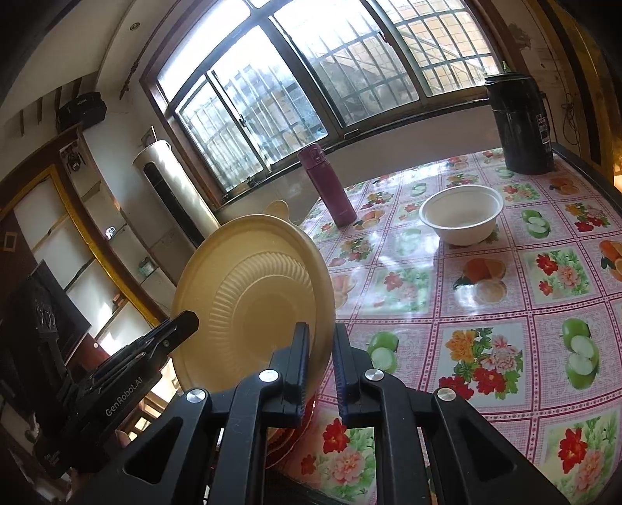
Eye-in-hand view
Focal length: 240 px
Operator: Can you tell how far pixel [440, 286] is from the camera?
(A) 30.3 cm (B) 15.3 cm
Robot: (A)
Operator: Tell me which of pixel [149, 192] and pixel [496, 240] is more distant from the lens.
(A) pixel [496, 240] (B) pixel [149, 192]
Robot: (B)
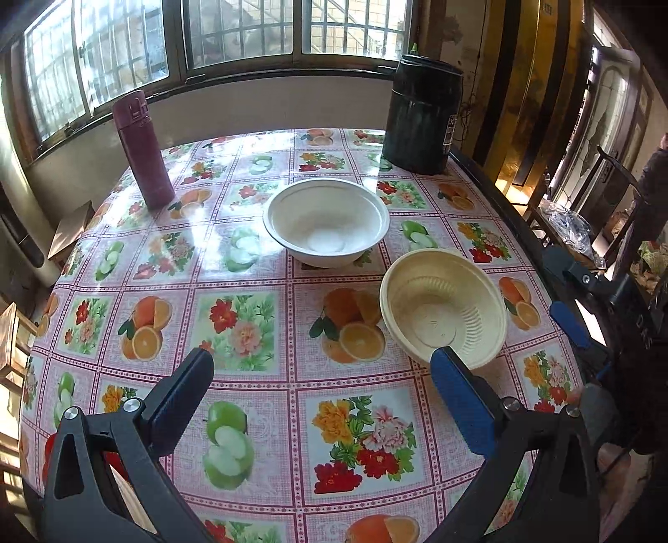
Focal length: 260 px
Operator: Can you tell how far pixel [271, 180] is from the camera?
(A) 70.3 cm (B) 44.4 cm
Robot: (B)
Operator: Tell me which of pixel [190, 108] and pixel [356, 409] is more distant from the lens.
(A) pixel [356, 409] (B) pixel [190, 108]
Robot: (B)
